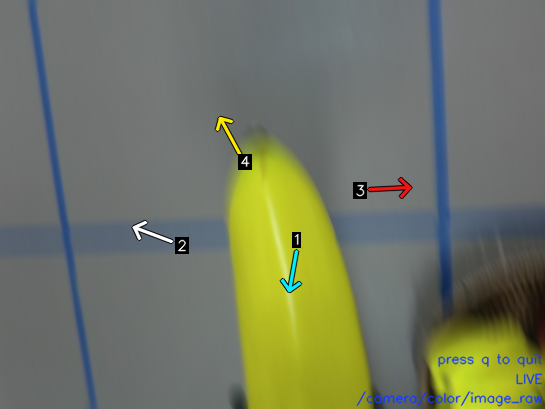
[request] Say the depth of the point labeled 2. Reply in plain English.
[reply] That's 0.438m.
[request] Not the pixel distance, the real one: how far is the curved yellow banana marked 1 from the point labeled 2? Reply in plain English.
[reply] Around 0.352m.
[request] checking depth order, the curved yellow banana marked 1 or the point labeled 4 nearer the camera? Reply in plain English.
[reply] Closer: the curved yellow banana marked 1
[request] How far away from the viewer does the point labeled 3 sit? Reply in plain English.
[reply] 0.366m or so.
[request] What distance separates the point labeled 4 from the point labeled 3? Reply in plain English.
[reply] About 0.196m apart.
